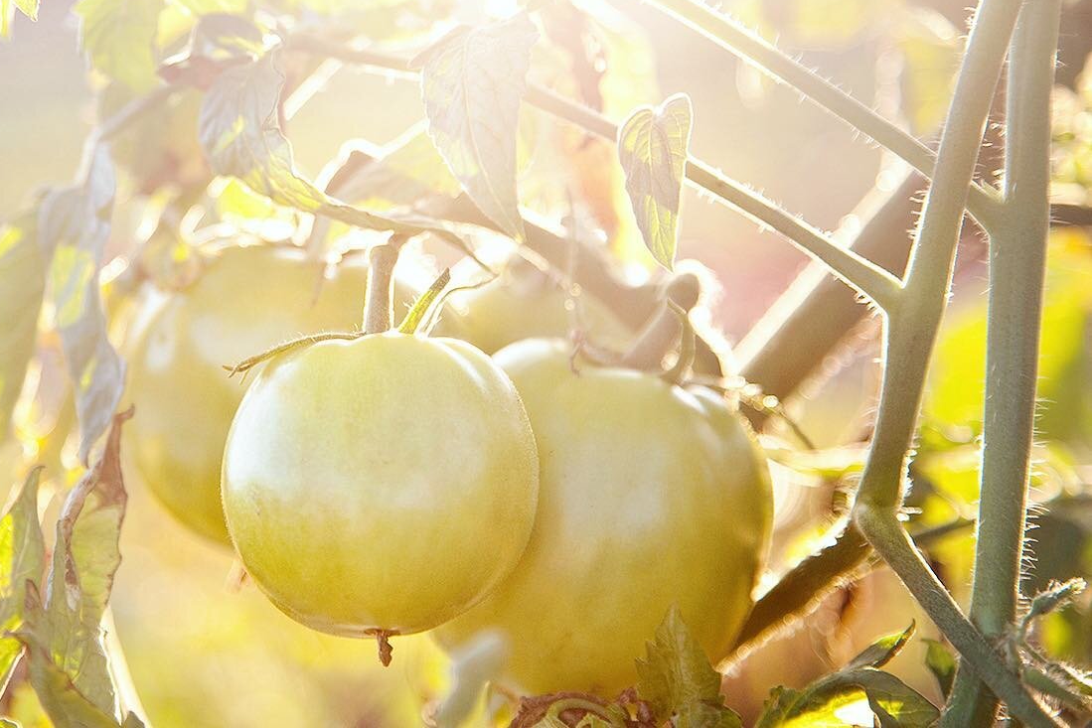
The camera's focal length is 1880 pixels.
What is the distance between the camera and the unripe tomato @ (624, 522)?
387 millimetres
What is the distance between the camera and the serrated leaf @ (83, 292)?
427 millimetres
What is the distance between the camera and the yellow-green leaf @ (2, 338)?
463 millimetres
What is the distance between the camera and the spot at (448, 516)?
353 millimetres
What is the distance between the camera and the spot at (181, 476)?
436 millimetres
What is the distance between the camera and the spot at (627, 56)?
531 millimetres
